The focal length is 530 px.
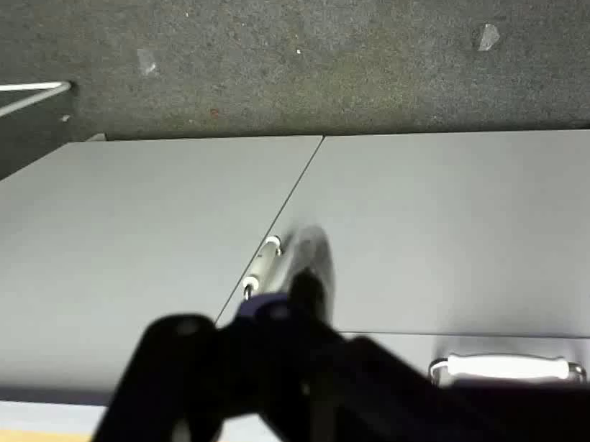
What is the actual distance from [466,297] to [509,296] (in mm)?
46

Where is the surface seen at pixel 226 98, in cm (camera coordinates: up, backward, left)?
(24.8, -109.4, 13.6)

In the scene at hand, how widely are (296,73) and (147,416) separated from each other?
1.005 m

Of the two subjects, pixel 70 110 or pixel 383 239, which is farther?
pixel 70 110

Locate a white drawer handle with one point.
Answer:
(507,367)

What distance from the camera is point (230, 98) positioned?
43.00 inches

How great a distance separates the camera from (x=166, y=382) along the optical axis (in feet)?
0.311

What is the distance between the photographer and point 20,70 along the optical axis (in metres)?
1.172

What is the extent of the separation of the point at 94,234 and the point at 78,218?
7.8 centimetres

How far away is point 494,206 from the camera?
28.25 inches

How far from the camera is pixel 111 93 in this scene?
1145 mm

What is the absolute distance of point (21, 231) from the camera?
2.845 feet

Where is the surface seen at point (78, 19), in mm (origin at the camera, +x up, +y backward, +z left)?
(394, -1088, 418)

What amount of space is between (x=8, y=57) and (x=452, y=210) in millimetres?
972

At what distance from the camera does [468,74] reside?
96.3cm

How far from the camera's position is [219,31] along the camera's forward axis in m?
1.037

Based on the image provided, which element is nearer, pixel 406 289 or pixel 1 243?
pixel 406 289

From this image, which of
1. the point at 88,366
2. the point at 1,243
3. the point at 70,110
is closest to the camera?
the point at 88,366

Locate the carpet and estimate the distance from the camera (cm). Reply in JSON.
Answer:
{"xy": [356, 66], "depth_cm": 100.6}
